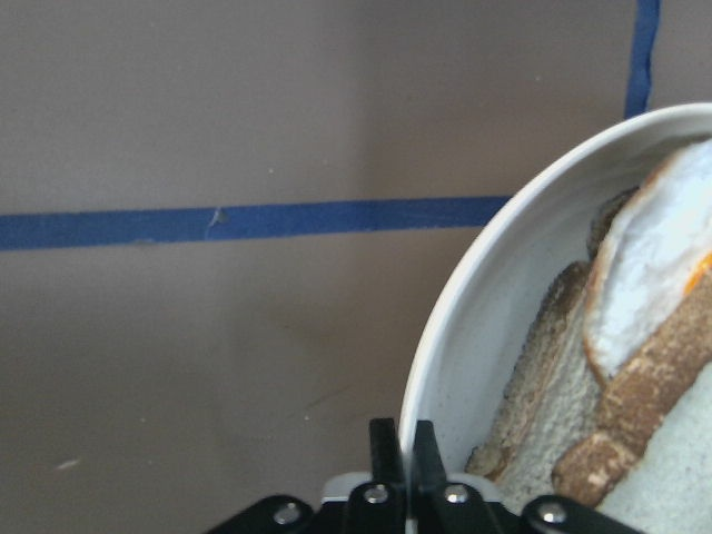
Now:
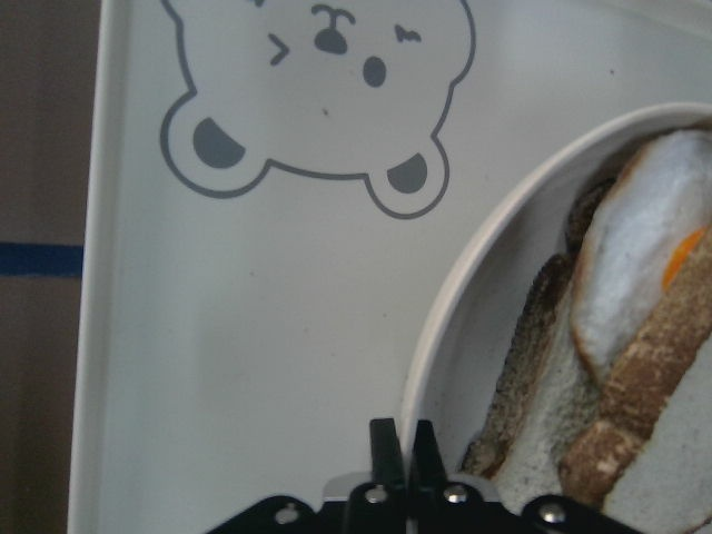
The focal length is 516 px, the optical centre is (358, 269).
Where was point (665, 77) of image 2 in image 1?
out of view
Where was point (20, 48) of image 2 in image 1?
out of view
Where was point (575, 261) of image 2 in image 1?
moved
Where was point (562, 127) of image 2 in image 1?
out of view
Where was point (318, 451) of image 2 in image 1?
out of view
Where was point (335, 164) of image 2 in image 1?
out of view
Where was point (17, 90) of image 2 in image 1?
out of view
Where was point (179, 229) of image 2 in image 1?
out of view
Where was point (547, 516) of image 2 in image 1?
on the gripper
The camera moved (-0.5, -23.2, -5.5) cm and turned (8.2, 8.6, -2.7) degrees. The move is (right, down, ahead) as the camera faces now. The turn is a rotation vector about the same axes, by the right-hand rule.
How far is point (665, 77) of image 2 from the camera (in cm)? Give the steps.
Same point in image 1: out of view, so can't triangulate
Depth ≈ 23.6 cm
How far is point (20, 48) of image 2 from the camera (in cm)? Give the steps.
Same point in image 1: out of view, so can't triangulate
Depth ≈ 15.1 cm
